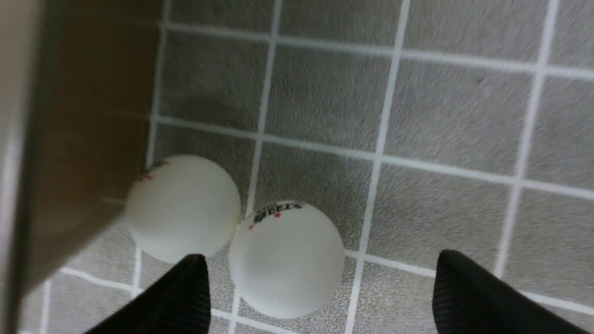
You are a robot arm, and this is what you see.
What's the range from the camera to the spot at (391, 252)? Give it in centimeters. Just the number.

16.7

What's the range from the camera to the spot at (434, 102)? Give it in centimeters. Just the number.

15.7

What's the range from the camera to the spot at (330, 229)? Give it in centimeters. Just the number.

14.9

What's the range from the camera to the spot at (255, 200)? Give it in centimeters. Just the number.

17.8

